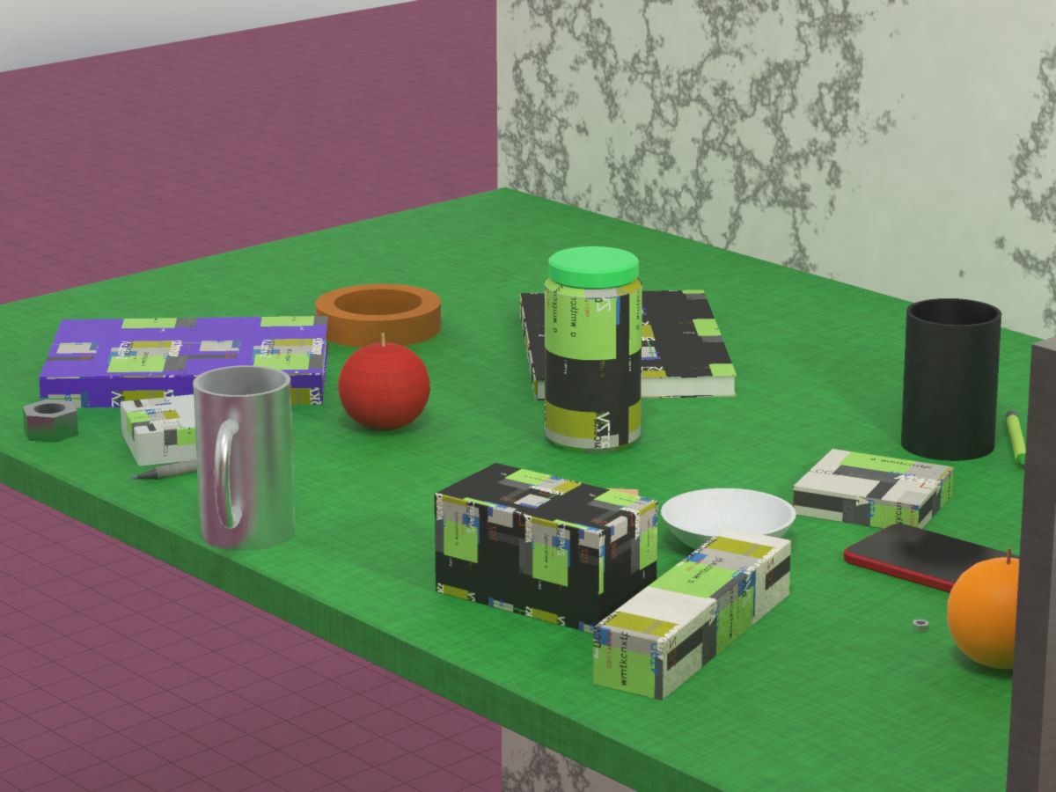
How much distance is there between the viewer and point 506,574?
6.068 ft

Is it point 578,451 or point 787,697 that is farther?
point 578,451

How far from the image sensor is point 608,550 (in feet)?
5.94

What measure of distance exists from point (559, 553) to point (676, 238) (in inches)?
36.40

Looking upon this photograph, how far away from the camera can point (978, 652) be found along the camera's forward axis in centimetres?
175.0

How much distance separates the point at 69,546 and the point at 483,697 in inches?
91.71

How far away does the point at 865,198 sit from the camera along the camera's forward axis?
2520mm

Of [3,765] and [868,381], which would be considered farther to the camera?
[3,765]

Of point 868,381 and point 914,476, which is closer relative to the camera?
point 914,476

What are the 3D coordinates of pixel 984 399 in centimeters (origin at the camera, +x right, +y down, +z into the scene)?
(34.1, 0.3, 211.5)

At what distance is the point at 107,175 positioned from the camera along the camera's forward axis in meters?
5.98

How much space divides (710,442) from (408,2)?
18.766ft

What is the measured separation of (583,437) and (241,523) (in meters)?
0.30

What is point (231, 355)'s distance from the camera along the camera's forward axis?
228.5 centimetres

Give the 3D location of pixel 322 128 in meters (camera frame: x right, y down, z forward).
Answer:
(-0.463, -0.603, 6.379)

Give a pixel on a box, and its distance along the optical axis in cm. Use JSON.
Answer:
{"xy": [691, 613], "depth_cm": 175.4}

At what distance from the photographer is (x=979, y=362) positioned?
2102 millimetres

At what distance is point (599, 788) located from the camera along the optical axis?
9.805 ft
